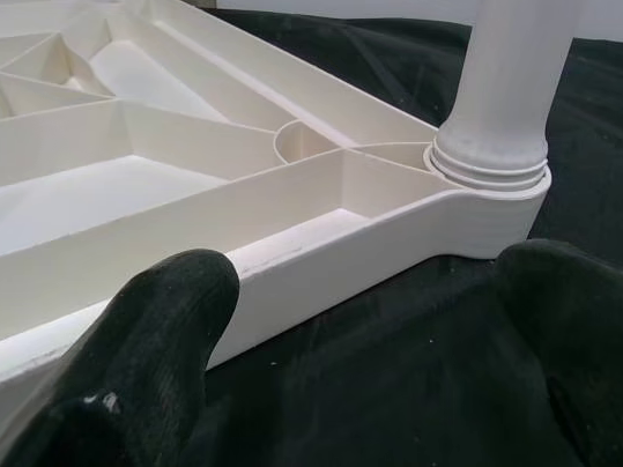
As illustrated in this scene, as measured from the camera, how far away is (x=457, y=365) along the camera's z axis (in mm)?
156

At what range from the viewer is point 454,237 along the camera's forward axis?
196 millimetres

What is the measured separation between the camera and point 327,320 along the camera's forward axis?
0.173 m

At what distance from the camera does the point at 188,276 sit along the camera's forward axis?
81 mm

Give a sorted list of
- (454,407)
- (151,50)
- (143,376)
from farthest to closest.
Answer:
(151,50)
(454,407)
(143,376)

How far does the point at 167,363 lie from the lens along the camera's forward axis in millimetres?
67

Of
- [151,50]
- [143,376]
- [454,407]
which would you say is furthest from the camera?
[151,50]

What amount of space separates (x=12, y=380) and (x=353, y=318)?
0.106 meters

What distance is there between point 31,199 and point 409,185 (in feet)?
0.597

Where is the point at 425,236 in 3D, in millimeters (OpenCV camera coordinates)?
(47, 1, 189)

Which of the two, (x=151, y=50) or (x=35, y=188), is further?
(x=151, y=50)

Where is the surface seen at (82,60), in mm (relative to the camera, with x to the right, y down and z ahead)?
(-163, -124, 334)

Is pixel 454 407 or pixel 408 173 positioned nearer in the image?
pixel 454 407

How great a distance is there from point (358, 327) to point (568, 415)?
0.098 metres

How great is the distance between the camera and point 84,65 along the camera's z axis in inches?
13.15

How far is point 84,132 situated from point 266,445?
19.1 centimetres

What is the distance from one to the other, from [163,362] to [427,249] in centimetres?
14.7

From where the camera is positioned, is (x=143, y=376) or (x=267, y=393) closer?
(x=143, y=376)

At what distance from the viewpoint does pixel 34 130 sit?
235 millimetres

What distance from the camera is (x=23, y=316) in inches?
6.34

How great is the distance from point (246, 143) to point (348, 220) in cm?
6.3

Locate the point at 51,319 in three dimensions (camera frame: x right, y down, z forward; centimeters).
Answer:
(-9.1, 3.0, 16.7)

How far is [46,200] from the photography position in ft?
0.758
